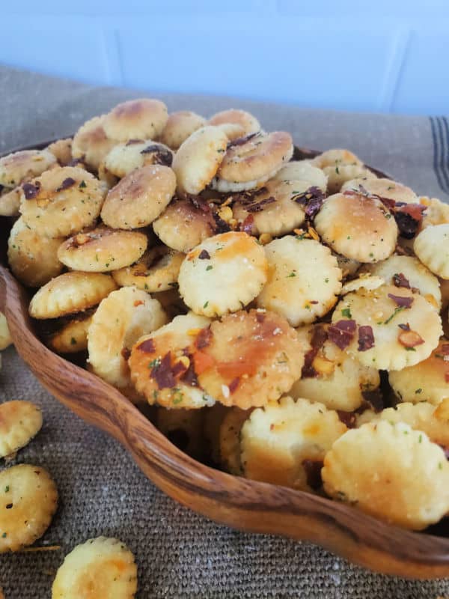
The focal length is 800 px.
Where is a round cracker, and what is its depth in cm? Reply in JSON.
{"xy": [388, 326], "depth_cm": 18.2}
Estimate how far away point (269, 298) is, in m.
0.189
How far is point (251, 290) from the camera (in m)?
0.185
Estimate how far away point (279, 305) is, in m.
0.188
